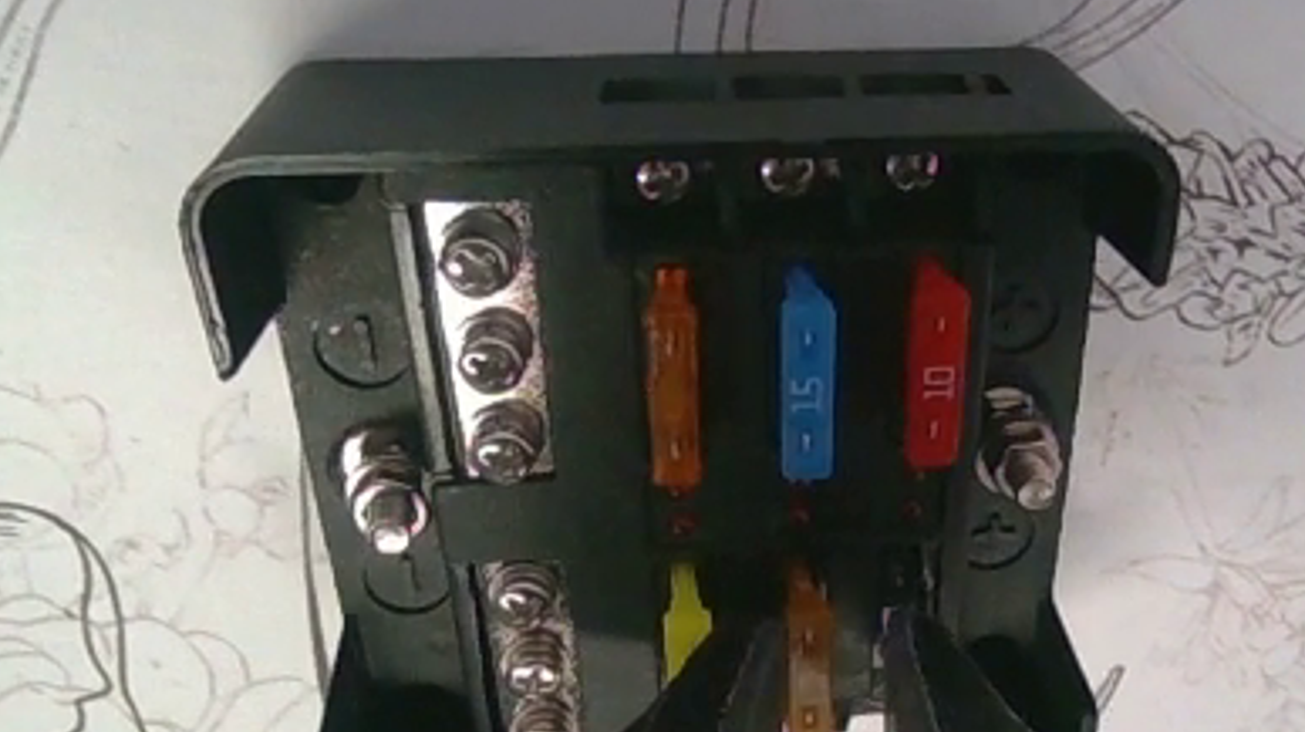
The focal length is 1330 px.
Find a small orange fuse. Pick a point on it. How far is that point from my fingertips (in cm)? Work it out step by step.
Where the fingertips would meet: pixel (802, 647), depth ≈ 14.9 cm
Small orange fuse: pixel (676, 325), depth ≈ 12.5 cm
Ahead = object depth - fingertip depth = 12.5 - 14.9 = -2.4 cm
Right of the fingertips ≈ -1.1 cm
Down from the fingertips ≈ -3.3 cm
Distance = √(ahead² + right² + down²) = √((-2.4)² + (-1.1)² + (-3.3)²) = 4.2 cm
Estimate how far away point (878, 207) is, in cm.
12.8
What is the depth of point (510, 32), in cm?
13.7
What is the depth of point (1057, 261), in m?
0.14
